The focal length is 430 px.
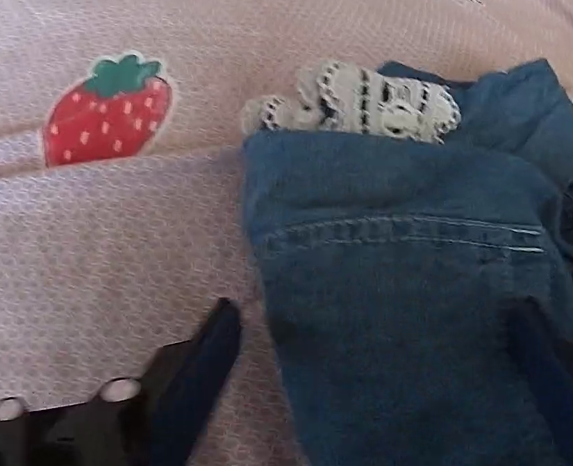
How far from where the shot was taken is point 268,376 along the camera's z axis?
0.435 ft

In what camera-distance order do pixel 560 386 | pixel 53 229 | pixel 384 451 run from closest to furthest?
pixel 560 386
pixel 384 451
pixel 53 229

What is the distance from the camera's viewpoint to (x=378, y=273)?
4.29 inches

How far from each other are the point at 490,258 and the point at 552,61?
249 mm

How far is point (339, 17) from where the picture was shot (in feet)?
0.728

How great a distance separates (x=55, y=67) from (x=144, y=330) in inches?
5.15

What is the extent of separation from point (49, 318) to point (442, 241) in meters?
0.127

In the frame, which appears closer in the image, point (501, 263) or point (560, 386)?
point (560, 386)

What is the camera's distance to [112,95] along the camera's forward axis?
6.79 inches

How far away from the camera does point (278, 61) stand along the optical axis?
7.82 inches

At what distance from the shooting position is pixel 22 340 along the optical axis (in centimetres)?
12.1

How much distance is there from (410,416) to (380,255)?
43mm

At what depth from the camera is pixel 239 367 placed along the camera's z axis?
0.132m

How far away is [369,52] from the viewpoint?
0.214 metres

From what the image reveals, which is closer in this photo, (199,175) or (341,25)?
(199,175)

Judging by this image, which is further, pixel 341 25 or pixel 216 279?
pixel 341 25

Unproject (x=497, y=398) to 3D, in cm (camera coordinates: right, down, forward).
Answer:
(5.2, 4.4, 9.5)

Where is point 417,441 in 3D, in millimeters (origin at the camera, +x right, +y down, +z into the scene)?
(30, 53, 94)

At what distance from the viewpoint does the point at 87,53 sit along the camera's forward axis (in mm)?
179

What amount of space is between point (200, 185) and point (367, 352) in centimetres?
9.0

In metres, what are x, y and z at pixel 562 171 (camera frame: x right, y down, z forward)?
(0.122, -0.026, 0.161)

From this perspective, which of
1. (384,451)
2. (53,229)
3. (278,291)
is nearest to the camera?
(384,451)

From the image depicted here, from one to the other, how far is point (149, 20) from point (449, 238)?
0.593 feet
